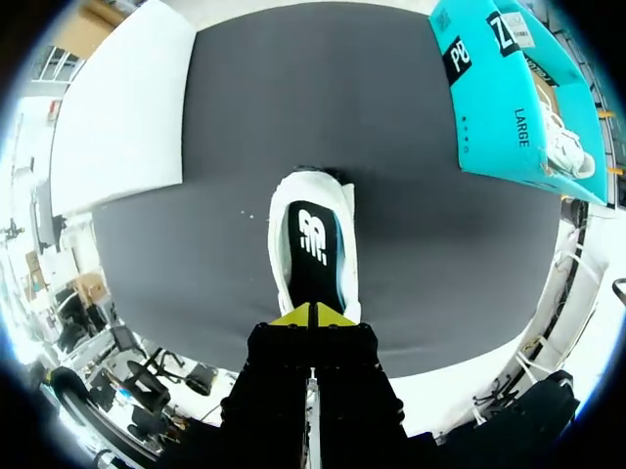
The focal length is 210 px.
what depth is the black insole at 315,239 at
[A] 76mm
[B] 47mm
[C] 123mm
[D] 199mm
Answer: [D] 199mm
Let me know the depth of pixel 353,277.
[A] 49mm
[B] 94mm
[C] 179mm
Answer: [C] 179mm
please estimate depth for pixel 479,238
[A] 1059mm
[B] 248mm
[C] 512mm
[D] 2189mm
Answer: [B] 248mm
